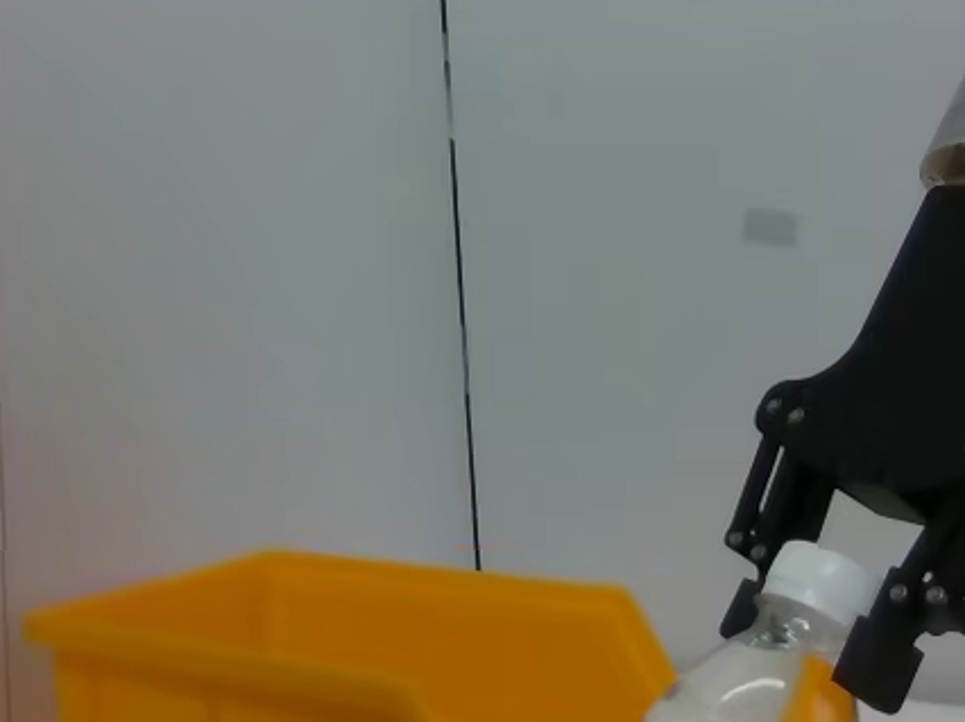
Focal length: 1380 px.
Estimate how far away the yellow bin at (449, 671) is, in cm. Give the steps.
True span ≈ 22.2 cm
Edges: (55, 659), (667, 659)
Span in pixels = 667 - 55 = 612 px
Distance from the camera = focal length * true span / span in pixels = 1380 * 22.2 / 612 = 50.1 cm
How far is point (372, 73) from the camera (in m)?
0.842
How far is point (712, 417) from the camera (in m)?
0.816
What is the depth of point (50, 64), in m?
0.623
